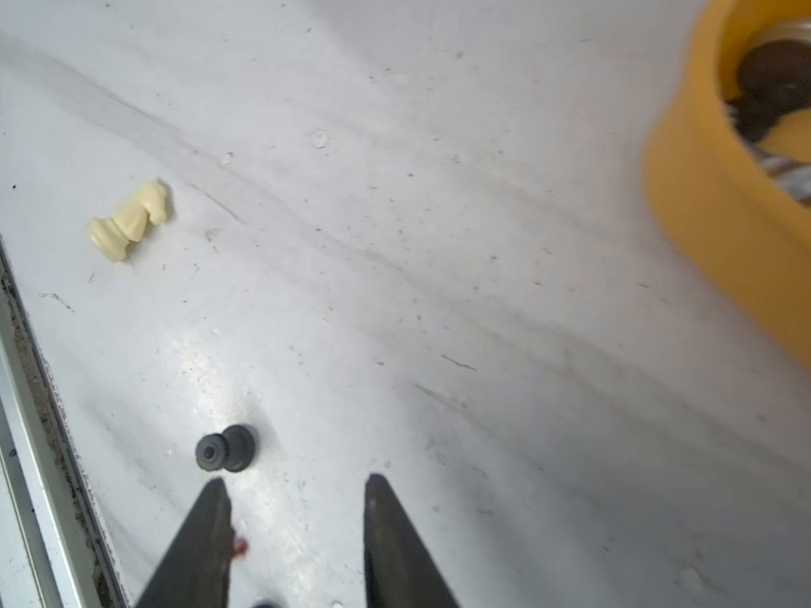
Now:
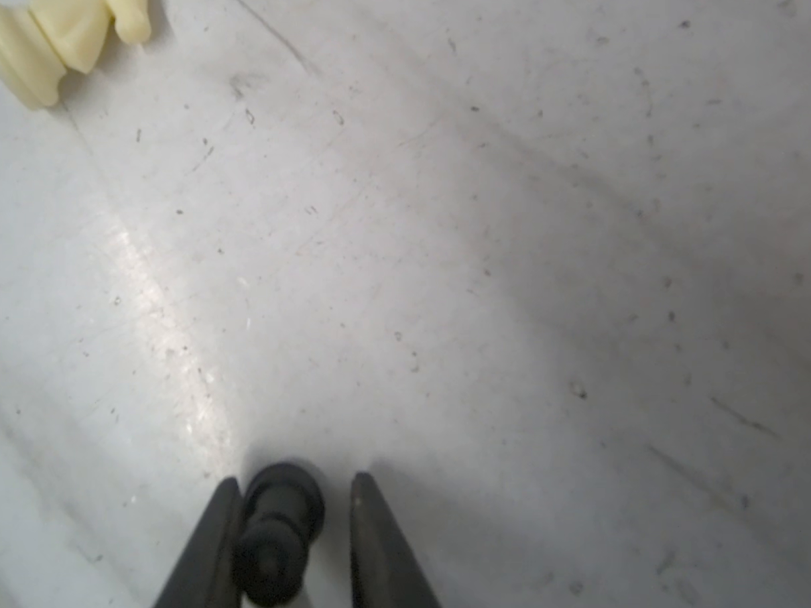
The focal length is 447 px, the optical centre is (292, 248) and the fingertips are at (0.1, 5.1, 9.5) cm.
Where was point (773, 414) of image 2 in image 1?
[472, 358]
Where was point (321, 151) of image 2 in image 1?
[249, 260]
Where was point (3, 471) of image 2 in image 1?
[106, 448]
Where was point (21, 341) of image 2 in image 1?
[112, 378]
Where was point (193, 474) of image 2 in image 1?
[198, 434]
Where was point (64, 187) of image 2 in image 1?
[129, 297]
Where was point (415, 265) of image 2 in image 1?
[297, 310]
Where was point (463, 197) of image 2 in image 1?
[317, 273]
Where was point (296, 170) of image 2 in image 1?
[238, 271]
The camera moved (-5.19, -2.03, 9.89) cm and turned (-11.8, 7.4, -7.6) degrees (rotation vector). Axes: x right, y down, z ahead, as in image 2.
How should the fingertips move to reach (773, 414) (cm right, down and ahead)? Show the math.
Same point in image 1: (472, 358)
Lens distortion: small
With the camera's turn undone = (472, 358) rotated by (11.8, -7.4, 7.6) degrees = (394, 279)
Parallax in x = 394 − 773 = -379 px
Pixels from centre = 394 − 292 = 102 px
Depth = (focal length × move right − pixels from centre × move ahead) / parallax = (447 × (-5.19) − 102 × 9.89) / (-379) = (-2319.93 − 1008.78) / (-379) = -3328.71 / (-379) = 8.8 cm
Right of the camera ≈ 9.5 cm
Down from the camera ≈ 3.0 cm
From the fingertips = (right, down, depth) − fingertips = (9.5, 3.0, 8.8) − (0.1, 5.1, 9.5) = (9.4, -2.1, -0.7) cm
Between the fingers? no
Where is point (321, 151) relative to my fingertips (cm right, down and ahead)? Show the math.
Same point in image 1: (249, 260)
Lens distortion: small
With the camera's turn undone = (249, 260) rotated by (11.8, -7.4, 7.6) degrees = (193, 156)
Parallax in x = 193 − 321 = -128 px
Pixels from centre = 193 − 292 = -99 px
Depth = (focal length × move right − pixels from centre × move ahead) / parallax = (447 × (-5.19) − (-99) × 9.89) / (-128) = (-2319.93 − (-979.11)) / (-128) = -1340.82 / (-128) = 10.5 cm
Right of the camera ≈ 0.7 cm
Down from the camera ≈ -2.1 cm
From the fingertips = (right, down, depth) − fingertips = (0.7, -2.1, 10.5) − (0.1, 5.1, 9.5) = (0.6, -7.2, 1.0) cm
Between the fingers? no
